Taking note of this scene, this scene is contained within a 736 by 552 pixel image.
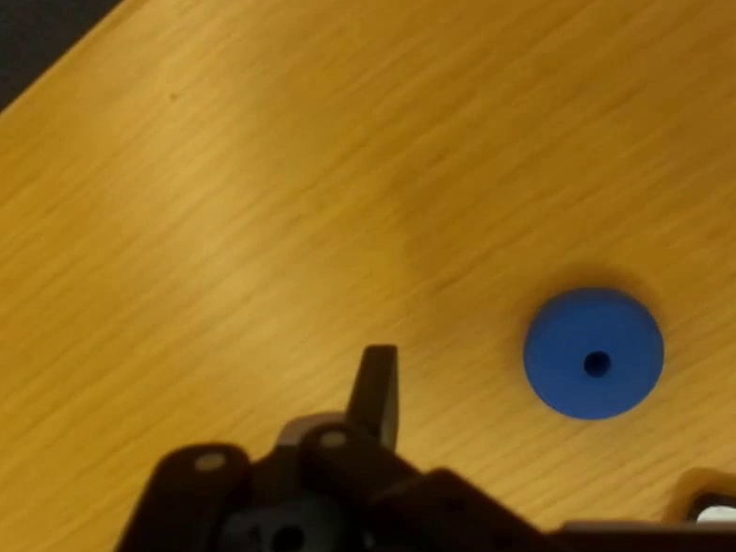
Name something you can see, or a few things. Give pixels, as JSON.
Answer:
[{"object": "blue ring", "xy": [572, 345]}]

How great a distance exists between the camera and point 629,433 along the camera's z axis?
0.201 m

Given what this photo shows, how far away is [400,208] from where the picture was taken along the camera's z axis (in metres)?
0.183

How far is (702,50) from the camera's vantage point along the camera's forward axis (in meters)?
0.160

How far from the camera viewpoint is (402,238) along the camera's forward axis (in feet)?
0.610

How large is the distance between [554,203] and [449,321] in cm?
4.4

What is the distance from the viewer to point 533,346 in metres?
0.184

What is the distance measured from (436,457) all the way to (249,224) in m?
0.089

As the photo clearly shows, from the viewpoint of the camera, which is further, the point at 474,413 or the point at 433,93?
the point at 474,413

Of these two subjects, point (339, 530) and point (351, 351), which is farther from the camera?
point (351, 351)

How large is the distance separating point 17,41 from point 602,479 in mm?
1341

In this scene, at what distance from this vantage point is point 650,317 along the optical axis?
0.592 feet

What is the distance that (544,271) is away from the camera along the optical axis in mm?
185

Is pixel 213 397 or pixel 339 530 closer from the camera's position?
pixel 339 530

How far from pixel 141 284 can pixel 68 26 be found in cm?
121.9

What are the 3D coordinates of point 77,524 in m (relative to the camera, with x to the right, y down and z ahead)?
(-0.091, 0.079, 0.232)

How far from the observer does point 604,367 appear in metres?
0.185

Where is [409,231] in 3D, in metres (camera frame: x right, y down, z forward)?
(0.011, -0.012, 0.185)
